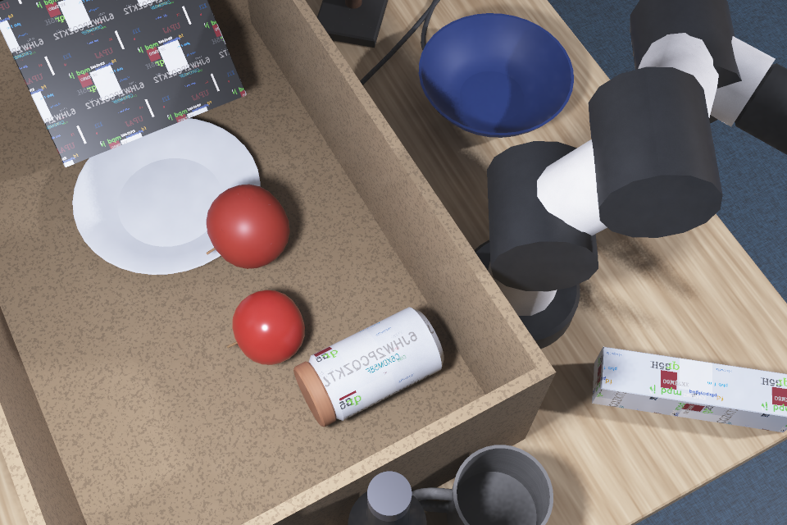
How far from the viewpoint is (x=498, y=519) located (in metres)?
0.849

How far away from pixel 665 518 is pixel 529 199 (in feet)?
3.413

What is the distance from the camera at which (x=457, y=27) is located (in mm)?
1076

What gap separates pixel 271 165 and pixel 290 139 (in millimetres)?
40

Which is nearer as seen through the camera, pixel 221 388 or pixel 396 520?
pixel 396 520

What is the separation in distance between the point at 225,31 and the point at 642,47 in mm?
504

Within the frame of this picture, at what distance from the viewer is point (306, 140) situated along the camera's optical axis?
104.4 cm

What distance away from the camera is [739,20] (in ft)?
7.100

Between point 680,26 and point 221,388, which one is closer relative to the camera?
point 680,26

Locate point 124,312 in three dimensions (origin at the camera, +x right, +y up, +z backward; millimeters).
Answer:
(-269, -50, -940)

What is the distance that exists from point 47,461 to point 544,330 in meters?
0.464

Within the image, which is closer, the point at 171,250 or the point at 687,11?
the point at 687,11

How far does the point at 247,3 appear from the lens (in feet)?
3.591

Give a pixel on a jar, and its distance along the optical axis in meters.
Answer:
[370,366], 0.848 meters

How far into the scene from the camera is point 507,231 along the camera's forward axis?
2.544 ft

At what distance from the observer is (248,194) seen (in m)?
0.892

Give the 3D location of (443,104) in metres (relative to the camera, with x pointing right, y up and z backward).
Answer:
(0.057, 0.177, -1.056)

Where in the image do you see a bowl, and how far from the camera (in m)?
(496, 75), 1.092 m

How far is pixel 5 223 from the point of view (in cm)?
98.6
